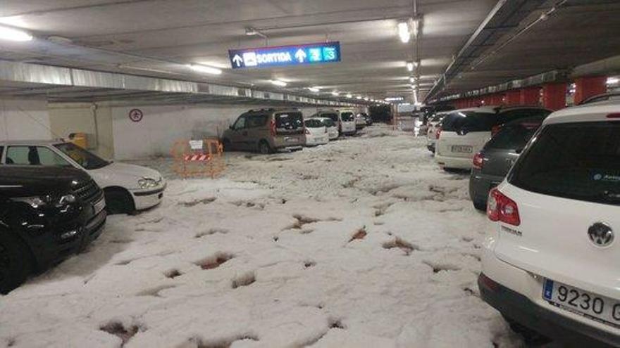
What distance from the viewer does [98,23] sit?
592 cm

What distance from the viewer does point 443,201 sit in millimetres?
7438

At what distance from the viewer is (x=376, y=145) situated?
19.2 metres

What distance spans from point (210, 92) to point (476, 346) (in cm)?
1441

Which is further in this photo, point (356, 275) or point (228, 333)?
point (356, 275)

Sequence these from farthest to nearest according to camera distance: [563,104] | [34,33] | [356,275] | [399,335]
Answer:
1. [563,104]
2. [34,33]
3. [356,275]
4. [399,335]

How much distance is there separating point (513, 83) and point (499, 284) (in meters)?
19.1

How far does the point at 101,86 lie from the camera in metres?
10.9

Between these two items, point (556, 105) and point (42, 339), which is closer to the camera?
point (42, 339)

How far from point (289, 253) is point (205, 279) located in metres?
1.10

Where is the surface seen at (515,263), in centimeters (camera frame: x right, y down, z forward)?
(120, 52, 247)

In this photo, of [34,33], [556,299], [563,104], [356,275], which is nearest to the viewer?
[556,299]

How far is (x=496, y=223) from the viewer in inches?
108

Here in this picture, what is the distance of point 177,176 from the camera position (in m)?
11.8

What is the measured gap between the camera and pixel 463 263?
451 centimetres

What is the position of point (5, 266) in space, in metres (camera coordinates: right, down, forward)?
(-3.05, 0.92, 4.25)

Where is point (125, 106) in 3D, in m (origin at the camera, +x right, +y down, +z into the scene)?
(-7.63, -2.80, 17.55)

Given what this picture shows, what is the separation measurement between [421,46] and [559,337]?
26.7 ft

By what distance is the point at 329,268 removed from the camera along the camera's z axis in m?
4.55

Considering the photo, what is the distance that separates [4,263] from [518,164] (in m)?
4.76

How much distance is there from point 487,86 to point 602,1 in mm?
19593

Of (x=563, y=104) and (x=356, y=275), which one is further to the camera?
(x=563, y=104)

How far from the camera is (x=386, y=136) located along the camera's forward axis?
82.3 feet
